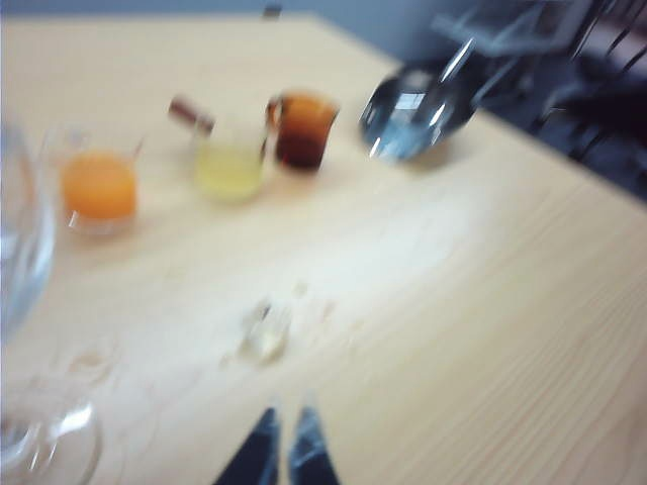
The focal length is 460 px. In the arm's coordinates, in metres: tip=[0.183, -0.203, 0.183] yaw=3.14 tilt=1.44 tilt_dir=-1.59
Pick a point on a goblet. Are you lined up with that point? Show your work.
Goblet: pixel (20, 253)
Where the gripper would land, going straight down: below the image
Offset right in the image ~ -0.076 m
Offset up in the image ~ 0.043 m
Image right, in the arm's axes = (cos(yaw), sin(yaw)) = (cos(3.14), sin(3.14)) = (-1.000, 0.002)
Image up, in the arm's axes = (-sin(yaw), cos(yaw)) = (-0.002, -1.000)
Move = offset right * image right + offset up * image up = -0.076 * (-1.000, 0.002) + 0.043 * (-0.002, -1.000) = (0.076, -0.043) m
Goal = tip + move = (0.183, -0.203) + (0.076, -0.043) = (0.259, -0.246) m
Length of the move = sqrt(0.076**2 + (-0.043)**2) = 0.087 m
Lined up (within 0.02 m)? 0.087 >= 0.02, so no
